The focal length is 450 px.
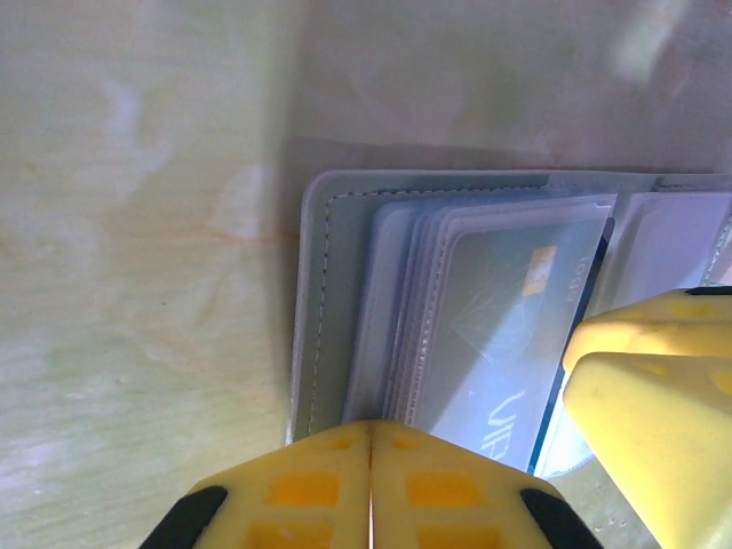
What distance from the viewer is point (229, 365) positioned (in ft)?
0.254

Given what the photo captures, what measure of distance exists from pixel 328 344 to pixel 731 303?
10.3 cm

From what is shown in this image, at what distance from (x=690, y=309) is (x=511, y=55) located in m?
0.081

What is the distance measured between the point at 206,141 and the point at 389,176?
0.030 meters

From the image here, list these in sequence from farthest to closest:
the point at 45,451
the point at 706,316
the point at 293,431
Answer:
the point at 706,316
the point at 293,431
the point at 45,451

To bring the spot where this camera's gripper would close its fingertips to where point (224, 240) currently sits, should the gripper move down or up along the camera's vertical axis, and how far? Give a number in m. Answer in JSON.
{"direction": "up", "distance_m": 0.035}

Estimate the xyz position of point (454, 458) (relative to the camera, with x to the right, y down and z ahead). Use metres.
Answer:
(0.014, 0.030, 0.073)

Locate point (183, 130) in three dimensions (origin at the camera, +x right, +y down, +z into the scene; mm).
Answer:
(-25, -19, 60)

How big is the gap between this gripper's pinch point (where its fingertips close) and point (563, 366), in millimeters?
57

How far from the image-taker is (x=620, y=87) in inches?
4.12

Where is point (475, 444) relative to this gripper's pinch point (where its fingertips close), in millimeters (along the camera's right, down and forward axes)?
(25, 11, 12)

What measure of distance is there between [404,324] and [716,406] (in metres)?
0.054

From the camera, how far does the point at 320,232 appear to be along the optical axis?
0.239 ft

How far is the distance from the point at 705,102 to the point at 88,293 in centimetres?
15.8

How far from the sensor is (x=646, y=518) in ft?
0.275

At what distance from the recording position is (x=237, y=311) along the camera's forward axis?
7.4cm

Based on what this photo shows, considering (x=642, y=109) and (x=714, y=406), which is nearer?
(x=714, y=406)

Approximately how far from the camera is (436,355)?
3.41 inches

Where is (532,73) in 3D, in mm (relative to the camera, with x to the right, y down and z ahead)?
(33, -40, 89)

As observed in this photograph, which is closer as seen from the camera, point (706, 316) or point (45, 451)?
point (45, 451)

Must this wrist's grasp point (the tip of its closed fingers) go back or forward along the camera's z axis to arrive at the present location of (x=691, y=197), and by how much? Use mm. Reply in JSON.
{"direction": "forward", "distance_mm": 35}

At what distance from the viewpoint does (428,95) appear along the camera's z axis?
0.078 meters

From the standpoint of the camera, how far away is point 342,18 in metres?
0.066

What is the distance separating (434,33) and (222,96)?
0.037 metres

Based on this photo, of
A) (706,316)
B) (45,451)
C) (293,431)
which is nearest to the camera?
(45,451)

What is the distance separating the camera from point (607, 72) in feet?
0.330

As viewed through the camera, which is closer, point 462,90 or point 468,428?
point 462,90
